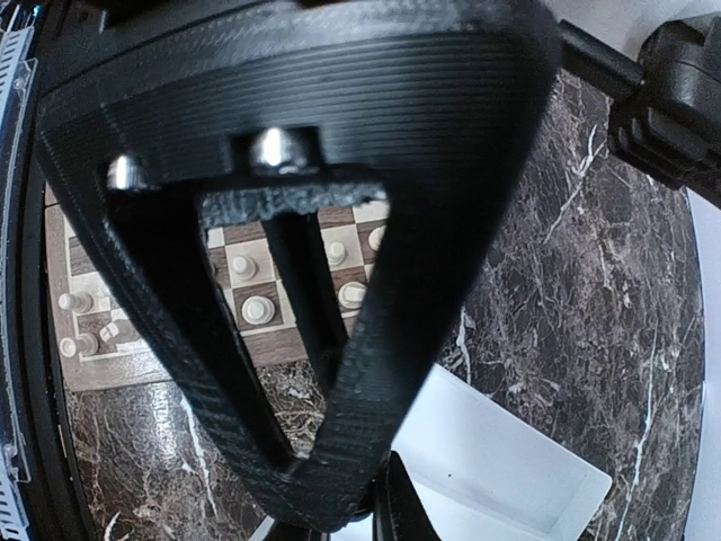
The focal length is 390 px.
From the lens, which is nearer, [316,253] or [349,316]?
[316,253]

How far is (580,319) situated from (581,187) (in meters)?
0.131

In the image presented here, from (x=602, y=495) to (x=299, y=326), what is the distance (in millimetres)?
359

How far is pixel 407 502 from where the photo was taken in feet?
0.222

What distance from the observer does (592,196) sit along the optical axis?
336mm

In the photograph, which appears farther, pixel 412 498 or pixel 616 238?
pixel 616 238

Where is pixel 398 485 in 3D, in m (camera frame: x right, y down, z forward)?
(0.010, 0.045, 0.073)

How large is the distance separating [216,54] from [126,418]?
0.303 meters

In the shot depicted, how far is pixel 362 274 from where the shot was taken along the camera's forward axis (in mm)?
266

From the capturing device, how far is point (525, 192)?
32.3cm

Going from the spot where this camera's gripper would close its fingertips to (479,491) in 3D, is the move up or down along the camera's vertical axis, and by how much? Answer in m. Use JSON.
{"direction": "down", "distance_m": 0.140}

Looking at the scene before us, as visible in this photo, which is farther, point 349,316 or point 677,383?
point 677,383

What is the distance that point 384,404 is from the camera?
50 millimetres

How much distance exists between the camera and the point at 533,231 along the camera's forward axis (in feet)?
1.048

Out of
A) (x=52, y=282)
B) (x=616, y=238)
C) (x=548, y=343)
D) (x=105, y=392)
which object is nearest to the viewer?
(x=52, y=282)

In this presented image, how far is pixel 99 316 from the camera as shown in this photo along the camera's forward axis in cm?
23.3

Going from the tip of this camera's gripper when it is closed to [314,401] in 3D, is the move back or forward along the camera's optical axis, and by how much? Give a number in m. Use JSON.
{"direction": "forward", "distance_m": 0.183}

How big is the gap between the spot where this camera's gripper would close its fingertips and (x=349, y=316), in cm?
16.8

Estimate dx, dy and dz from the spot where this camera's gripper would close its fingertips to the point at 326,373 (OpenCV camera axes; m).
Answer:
(-0.007, -0.026, 0.003)

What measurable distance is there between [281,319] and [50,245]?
0.190 metres

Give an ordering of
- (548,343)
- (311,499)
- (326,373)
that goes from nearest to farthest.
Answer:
(311,499) < (326,373) < (548,343)

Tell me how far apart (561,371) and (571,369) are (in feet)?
0.043

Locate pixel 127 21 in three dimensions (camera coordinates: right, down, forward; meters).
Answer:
(-0.028, -0.031, 0.036)

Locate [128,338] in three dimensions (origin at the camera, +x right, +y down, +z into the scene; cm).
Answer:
(-15.4, 4.7, 23.6)

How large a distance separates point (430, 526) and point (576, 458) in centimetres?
34.6

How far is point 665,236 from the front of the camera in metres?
0.351

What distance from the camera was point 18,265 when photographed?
246 millimetres
